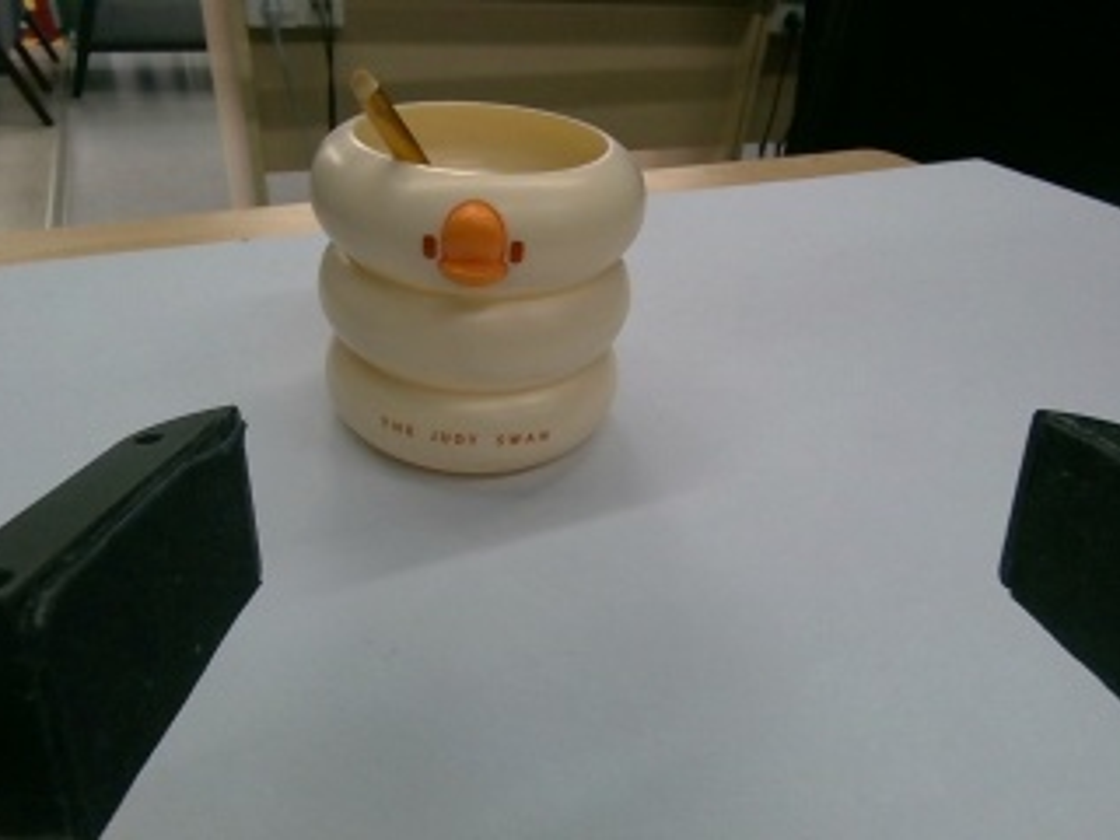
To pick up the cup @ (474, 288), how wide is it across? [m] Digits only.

0.096

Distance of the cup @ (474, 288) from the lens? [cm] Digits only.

20.9

